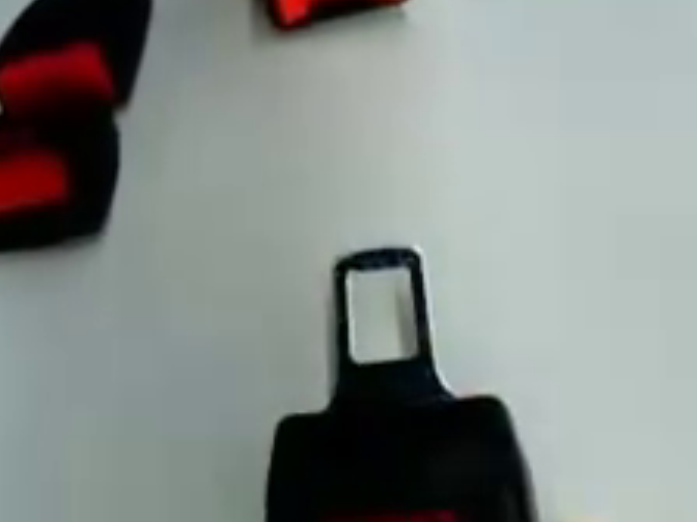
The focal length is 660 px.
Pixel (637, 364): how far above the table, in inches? 0.0 inches
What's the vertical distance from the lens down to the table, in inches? 5.5 inches
